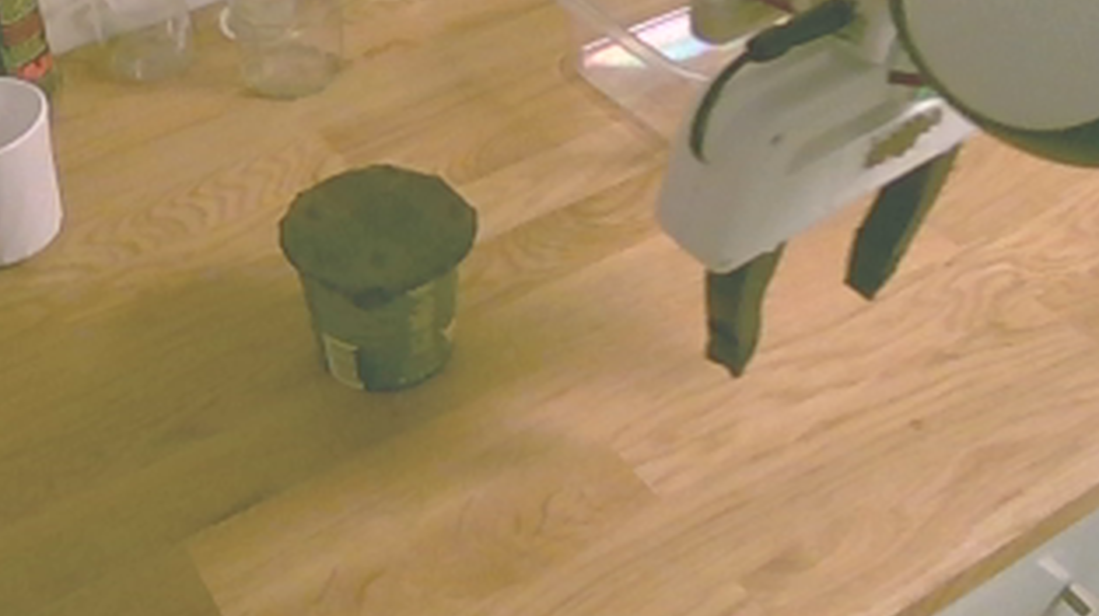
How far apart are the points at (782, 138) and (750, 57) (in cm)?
3.5
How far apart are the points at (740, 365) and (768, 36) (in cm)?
18.0
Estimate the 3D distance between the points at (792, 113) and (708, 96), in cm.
3.2
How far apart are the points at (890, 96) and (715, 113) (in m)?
0.086
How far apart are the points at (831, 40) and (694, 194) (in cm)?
7.2
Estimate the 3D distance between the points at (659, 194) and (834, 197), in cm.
7.4
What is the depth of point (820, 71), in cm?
47.5
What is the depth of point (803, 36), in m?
0.468
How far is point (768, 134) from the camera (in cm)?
46.7
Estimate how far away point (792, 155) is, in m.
0.492
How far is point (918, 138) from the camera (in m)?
0.537
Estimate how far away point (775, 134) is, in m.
0.469
